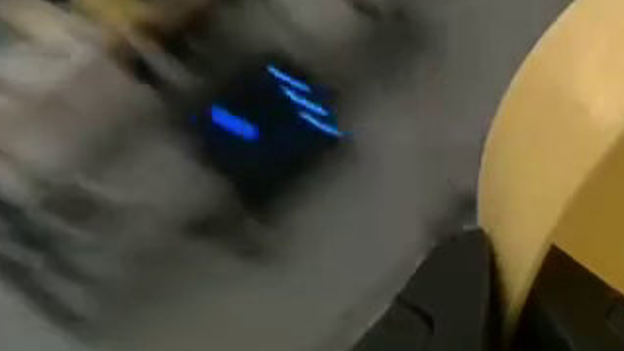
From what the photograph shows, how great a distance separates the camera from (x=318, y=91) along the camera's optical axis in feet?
9.41

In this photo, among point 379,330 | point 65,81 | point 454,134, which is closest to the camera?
point 379,330

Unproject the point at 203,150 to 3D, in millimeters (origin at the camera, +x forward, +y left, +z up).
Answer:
(2859, 456, 114)

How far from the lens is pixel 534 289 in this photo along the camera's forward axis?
0.08 metres

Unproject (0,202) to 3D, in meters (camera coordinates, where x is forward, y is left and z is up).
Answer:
(3.030, 1.329, -0.111)

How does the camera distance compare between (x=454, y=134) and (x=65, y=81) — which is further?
(x=65, y=81)

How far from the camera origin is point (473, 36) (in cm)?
271.4

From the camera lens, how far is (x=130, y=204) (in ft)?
9.75

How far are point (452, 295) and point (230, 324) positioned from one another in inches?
92.80

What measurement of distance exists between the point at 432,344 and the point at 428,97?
2632 millimetres

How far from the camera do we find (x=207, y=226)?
2825 mm

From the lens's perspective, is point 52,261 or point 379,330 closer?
point 379,330

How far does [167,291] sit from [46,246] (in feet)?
2.41

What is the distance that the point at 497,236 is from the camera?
91 mm

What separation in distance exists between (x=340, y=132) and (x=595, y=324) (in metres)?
2.75

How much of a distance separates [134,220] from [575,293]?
303.5 cm

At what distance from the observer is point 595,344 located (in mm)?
61

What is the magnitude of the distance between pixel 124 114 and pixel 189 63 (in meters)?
0.34

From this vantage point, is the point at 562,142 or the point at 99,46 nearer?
the point at 562,142

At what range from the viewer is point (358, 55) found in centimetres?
284.9

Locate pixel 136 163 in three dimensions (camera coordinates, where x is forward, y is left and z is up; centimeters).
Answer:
(289.8, 73.8, 5.6)

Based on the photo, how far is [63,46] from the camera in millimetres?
2888

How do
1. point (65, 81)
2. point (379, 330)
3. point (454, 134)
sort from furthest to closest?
1. point (65, 81)
2. point (454, 134)
3. point (379, 330)
